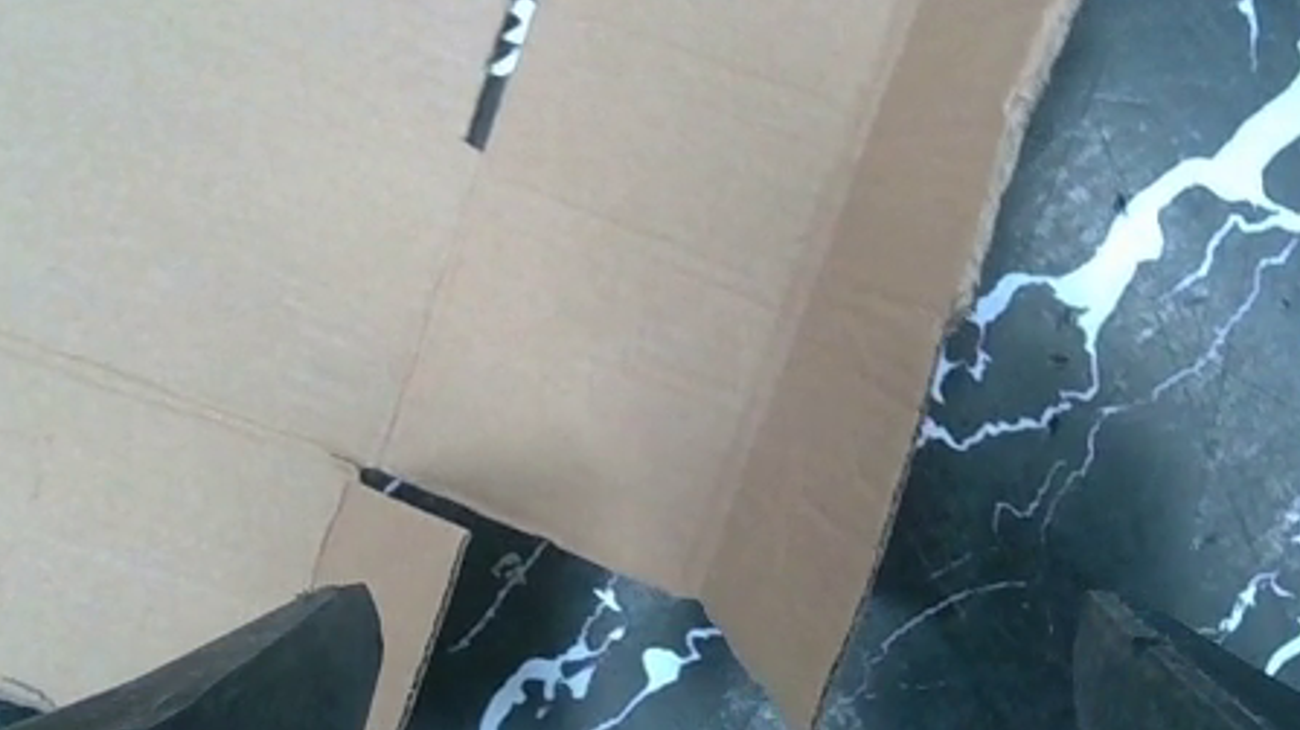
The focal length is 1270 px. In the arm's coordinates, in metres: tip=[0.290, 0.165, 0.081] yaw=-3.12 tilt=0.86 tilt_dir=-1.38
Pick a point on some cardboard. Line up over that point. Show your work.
Cardboard: at (56, 260)
Spot straight below the gripper: (785, 574)
Offset right in the image: about -0.145 m
Offset up in the image: about 0.055 m
Image right, in the arm's axes = (cos(yaw), sin(yaw)) = (cos(-3.12), sin(-3.12)) = (-1.000, -0.022)
Image up, in the arm's axes = (-sin(yaw), cos(yaw)) = (0.022, -1.000)
Move = offset right * image right + offset up * image up = -0.145 * (-1.000, -0.022) + 0.055 * (0.022, -1.000) = (0.146, -0.052) m
Goal = tip + move = (0.290, 0.165) + (0.146, -0.052) = (0.436, 0.113) m
Length of the move = sqrt(0.146^2 + (-0.052)^2) = 0.155 m
Lined up to begin with (within 0.02 m)? 0.155 >= 0.02, so no
